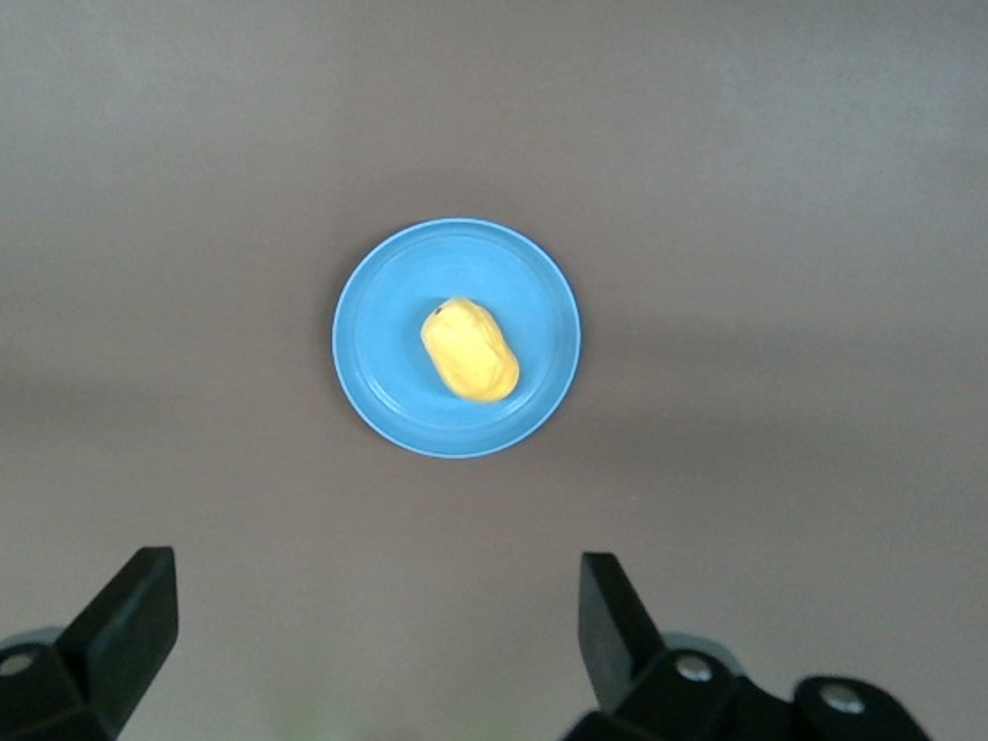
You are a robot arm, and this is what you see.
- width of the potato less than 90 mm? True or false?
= true
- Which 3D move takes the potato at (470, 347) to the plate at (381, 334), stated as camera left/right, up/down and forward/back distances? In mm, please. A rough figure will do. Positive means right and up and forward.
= [-70, +8, +45]
